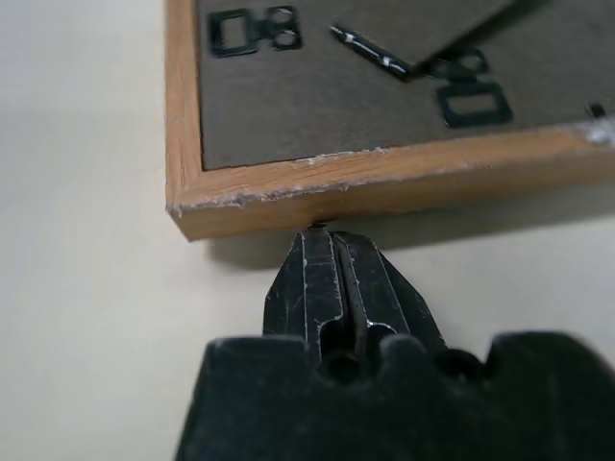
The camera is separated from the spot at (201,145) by 0.106 m.
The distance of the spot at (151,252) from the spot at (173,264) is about 0.008 m.
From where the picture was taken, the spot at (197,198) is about 0.097 m away.
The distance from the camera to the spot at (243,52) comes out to 0.120 m.
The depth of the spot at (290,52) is 0.120 m.
